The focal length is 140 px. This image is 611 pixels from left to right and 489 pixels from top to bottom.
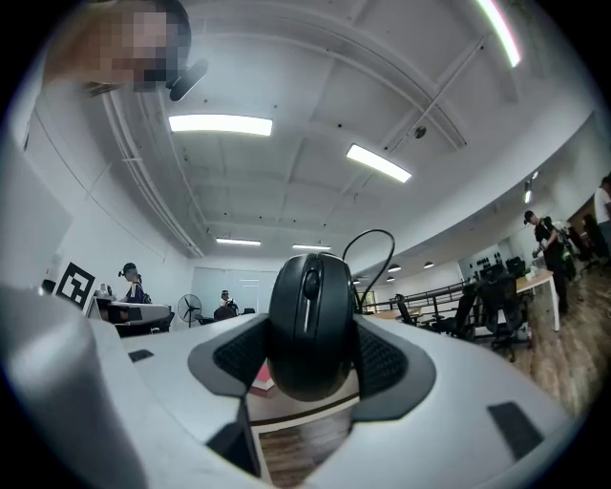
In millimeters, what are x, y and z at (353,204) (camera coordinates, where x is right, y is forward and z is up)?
(1276, 3990, 1176)

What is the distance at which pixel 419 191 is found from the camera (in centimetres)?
271.9

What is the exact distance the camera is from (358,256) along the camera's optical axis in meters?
4.78

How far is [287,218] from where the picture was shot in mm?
4400

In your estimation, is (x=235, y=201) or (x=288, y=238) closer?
(x=235, y=201)

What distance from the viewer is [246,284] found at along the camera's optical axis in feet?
14.39

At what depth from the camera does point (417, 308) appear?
248.6 centimetres

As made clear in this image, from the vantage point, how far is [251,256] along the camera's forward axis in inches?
189.62

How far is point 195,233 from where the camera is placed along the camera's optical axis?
3920 millimetres

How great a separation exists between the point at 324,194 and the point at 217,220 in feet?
10.40

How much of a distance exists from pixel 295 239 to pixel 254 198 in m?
2.32

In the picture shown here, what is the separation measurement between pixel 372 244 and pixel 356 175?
2130mm

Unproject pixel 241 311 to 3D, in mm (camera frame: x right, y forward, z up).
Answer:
(-2111, 3982, -2046)

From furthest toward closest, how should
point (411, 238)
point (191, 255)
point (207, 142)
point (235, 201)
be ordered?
1. point (191, 255)
2. point (235, 201)
3. point (411, 238)
4. point (207, 142)

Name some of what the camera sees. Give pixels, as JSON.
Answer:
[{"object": "mouse", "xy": [312, 325]}]

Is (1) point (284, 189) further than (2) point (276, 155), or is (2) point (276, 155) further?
(1) point (284, 189)

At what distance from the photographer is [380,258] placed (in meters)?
3.84

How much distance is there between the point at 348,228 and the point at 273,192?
3.05 meters
